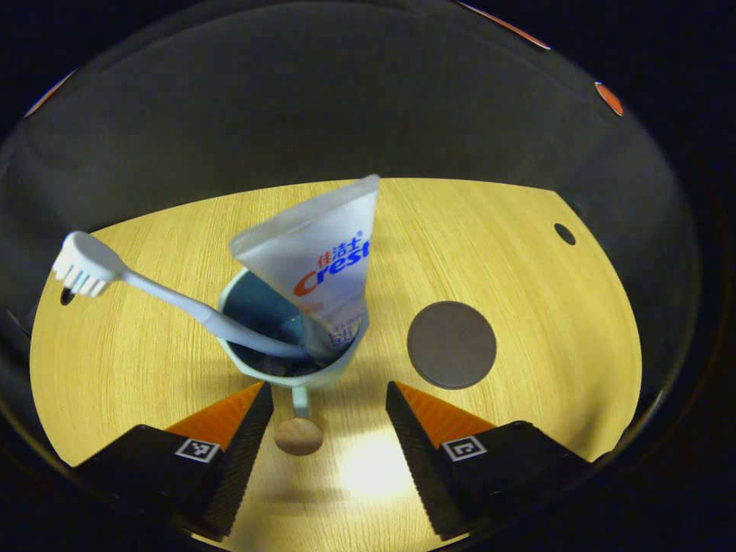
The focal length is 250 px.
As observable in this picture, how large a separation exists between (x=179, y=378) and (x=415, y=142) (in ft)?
1.482

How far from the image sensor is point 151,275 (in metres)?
0.264

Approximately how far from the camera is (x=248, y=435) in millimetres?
78

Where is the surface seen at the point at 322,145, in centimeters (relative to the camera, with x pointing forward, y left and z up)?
(26.5, 5.0, 18.8)

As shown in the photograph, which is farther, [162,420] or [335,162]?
[335,162]

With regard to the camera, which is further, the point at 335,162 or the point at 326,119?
the point at 335,162

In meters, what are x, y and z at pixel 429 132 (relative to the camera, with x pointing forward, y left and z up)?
(0.264, -0.091, 0.212)

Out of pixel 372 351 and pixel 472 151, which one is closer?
pixel 372 351

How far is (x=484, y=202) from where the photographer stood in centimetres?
44.2

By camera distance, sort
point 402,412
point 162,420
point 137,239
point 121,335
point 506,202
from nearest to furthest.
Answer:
point 402,412 < point 162,420 < point 121,335 < point 137,239 < point 506,202

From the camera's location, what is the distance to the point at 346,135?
0.256m

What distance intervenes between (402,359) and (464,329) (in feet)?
0.303

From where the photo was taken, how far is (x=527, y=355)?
0.277 m

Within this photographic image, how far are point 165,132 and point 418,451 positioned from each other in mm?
373

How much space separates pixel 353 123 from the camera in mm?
237

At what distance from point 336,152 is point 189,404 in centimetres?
39.8

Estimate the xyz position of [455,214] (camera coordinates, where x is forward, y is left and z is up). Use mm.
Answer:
(404, -159, 123)

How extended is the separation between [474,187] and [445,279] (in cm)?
28.4

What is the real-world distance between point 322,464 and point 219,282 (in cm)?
28.4

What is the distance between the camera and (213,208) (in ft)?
1.121

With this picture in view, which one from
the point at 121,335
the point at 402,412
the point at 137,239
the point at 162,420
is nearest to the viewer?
the point at 402,412

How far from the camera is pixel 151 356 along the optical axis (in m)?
0.202

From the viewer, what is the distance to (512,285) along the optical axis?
1.113ft
